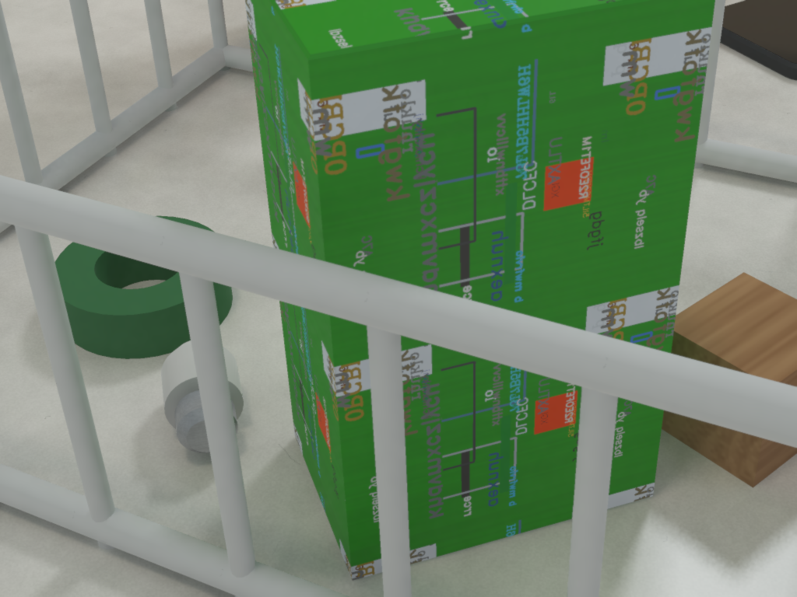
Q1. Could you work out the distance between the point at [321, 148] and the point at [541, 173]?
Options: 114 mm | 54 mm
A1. 54 mm

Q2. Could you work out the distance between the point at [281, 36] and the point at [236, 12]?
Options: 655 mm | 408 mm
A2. 408 mm

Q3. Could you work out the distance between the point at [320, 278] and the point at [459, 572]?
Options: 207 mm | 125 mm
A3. 125 mm

